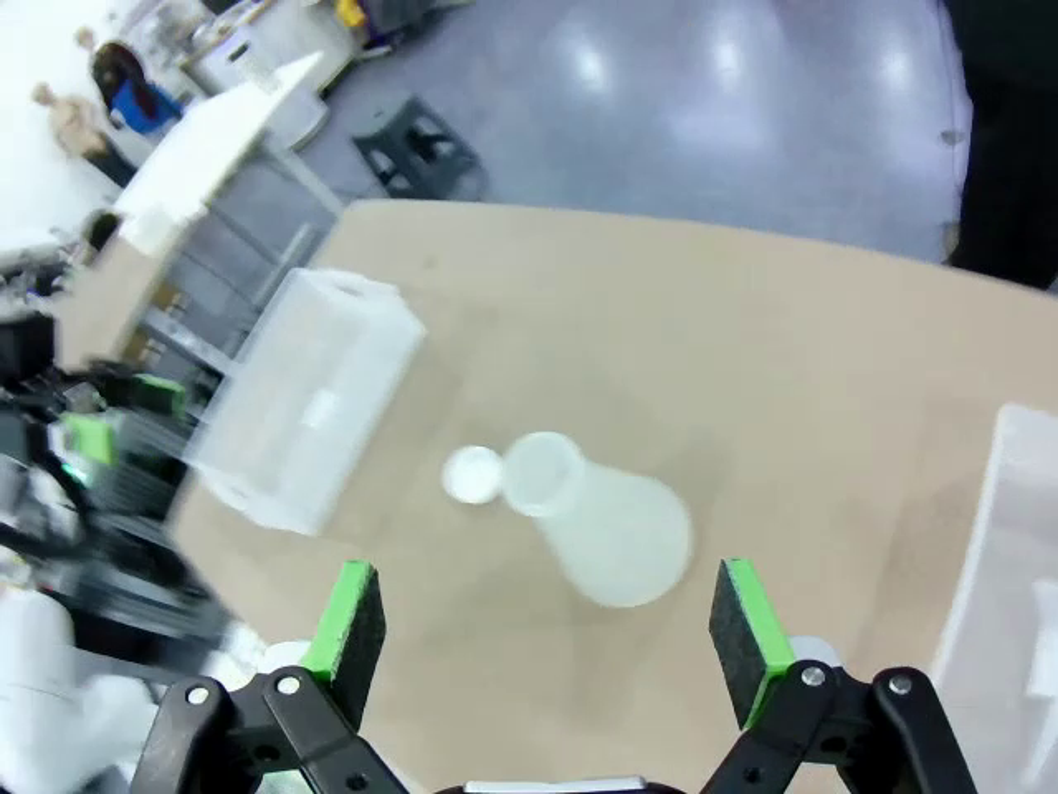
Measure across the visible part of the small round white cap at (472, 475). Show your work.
Actual size ≈ 5.5 cm
Opposite edges: (472, 445), (472, 503)
Size in pixels = 503 − 445 = 58 px
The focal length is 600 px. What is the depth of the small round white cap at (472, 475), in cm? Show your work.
Distance = focal length × actual size / size in pixels = 600 × 5.5 / 58 = 56.9 cm
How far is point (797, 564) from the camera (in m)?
0.389
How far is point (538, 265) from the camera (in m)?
0.638
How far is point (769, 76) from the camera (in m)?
1.924
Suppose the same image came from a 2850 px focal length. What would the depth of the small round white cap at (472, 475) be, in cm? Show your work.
Distance = focal length × actual size / size in pixels = 2850 × 5.5 / 58 = 270.3 cm
